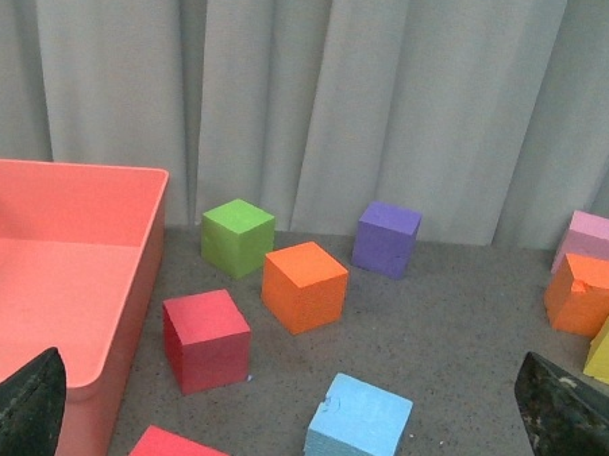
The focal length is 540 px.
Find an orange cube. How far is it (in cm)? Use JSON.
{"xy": [586, 286], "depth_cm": 53.3}
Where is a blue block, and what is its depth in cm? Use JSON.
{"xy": [359, 424], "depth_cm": 37.0}
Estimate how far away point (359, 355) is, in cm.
51.7
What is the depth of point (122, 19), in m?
0.577
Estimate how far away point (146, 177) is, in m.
0.606
